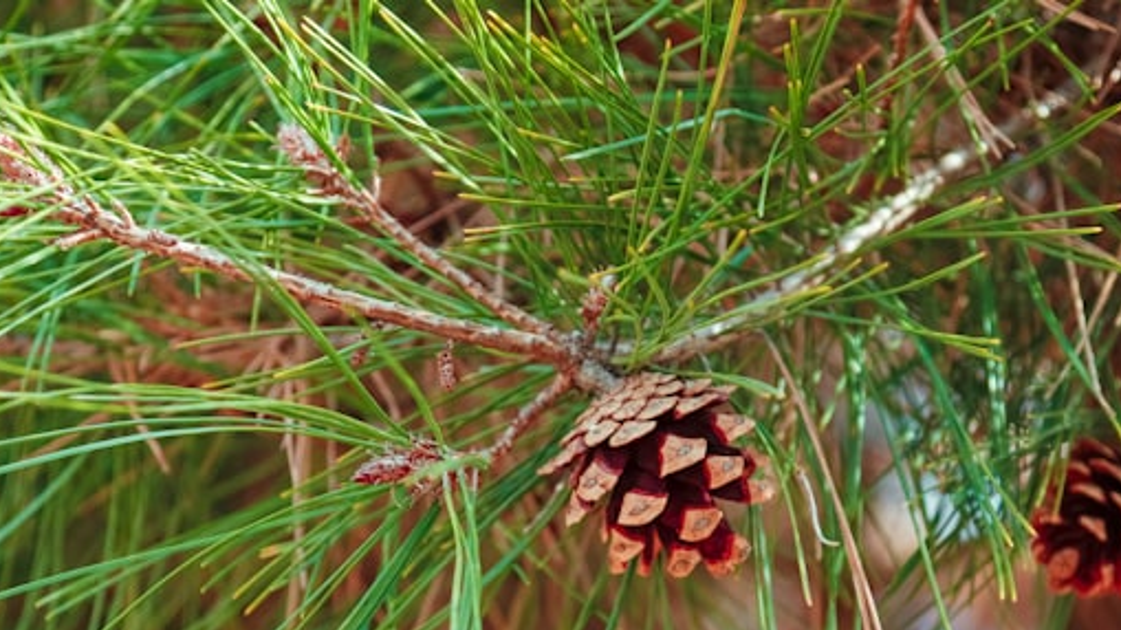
> how far away is point column 600, row 232 from the camera in this shot
Answer in cm. Just the number.
72.9
> Please tell me the depth of the pine tree twig @ column 254, row 272 as seen from the camera. Answer in cm. Just the number.
60.9
> How far is point column 600, row 232 from the pine cone @ column 664, row 472 in cm? Just the number.
11.0
